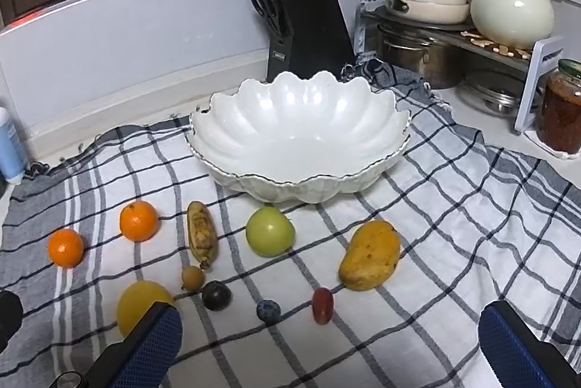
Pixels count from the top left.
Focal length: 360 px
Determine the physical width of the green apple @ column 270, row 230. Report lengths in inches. roughly 1.9 in
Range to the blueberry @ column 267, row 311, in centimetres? roughly 29.7 cm
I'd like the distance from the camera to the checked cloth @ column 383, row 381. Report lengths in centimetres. roughly 26.0 cm
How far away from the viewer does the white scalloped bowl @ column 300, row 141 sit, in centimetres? roughly 51.9 cm
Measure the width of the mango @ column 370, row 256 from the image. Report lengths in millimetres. roughly 48 mm
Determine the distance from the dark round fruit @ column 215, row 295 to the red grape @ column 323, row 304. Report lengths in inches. roughly 3.8 in
